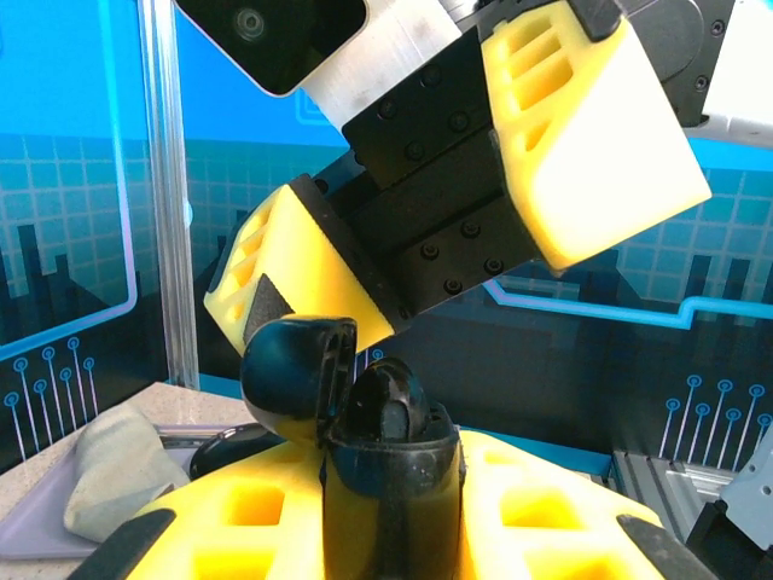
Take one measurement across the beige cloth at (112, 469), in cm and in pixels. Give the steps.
True size ≈ 12.7 cm
Endpoints: (69, 500), (158, 438)
Size in pixels = √((158 - 69)² + (500 - 438)²) = 108 px
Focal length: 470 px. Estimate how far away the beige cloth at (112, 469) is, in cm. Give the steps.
Distance = focal length × true size / size in pixels = 470 × 12.7 / 108 = 55.3 cm
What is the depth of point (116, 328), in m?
0.719
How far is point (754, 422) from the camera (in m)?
0.617
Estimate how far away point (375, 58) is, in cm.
14.3
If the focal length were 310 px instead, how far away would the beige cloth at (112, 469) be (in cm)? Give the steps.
Distance = focal length × true size / size in pixels = 310 × 12.7 / 108 = 36.5 cm
